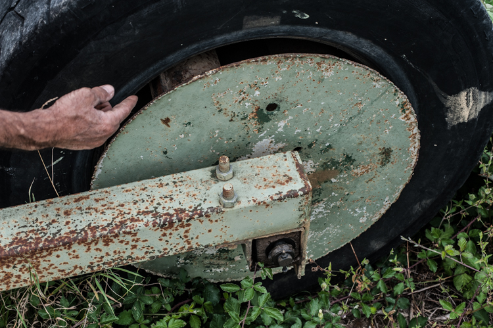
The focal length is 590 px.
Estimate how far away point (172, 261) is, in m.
1.128
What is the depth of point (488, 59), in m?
0.994
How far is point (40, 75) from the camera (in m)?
0.830
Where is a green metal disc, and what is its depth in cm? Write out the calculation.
Pixel: (276, 120)
Opposite edges: (105, 152), (418, 136)
Apparent size = √((418 - 105)² + (152 - 136)²) = 313 px
Real size ≈ 52.0 cm
Distance = focal length × real size / apparent size = 590 × 52.0 / 313 = 98.0 cm
